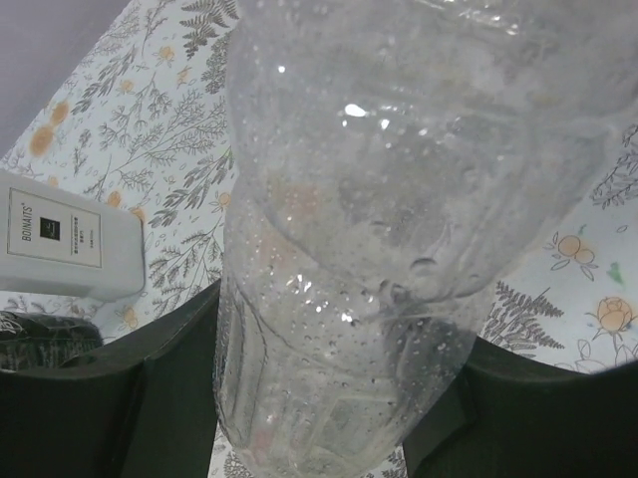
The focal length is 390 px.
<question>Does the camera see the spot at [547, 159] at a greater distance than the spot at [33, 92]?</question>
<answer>no</answer>
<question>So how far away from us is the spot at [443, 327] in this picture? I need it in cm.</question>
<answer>roughly 8.8cm</answer>
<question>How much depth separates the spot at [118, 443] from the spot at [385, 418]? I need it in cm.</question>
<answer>roughly 2.2cm</answer>
